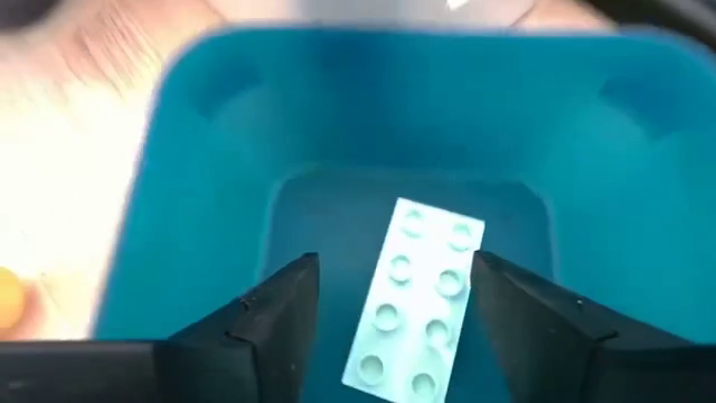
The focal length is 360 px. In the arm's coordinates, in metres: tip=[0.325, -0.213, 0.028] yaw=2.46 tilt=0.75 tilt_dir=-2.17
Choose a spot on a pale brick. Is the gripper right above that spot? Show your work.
Pale brick: pixel (416, 301)
Spot straight below the gripper: (394, 275)
Error right in the image ≈ 0.007 m
Error up in the image ≈ -0.009 m
Image right, in the arm's axes = (cos(yaw), sin(yaw)) = (cos(2.46), sin(2.46)) = (-0.777, 0.630)
Image up, in the arm's axes = (-sin(yaw), cos(yaw)) = (-0.630, -0.777)
Move = error right × image right + error up × image up = 0.007 × (-0.777, 0.630) + (-0.009) × (-0.630, -0.777) = (0.000, 0.011) m
Goal = tip + move = (0.325, -0.213) + (0.000, 0.011) = (0.325, -0.202) m
Distance to move = √(0.000² + 0.011²) = 0.011 m
Lined up (within 0.02 m)? 0.011 < 0.02, so yes
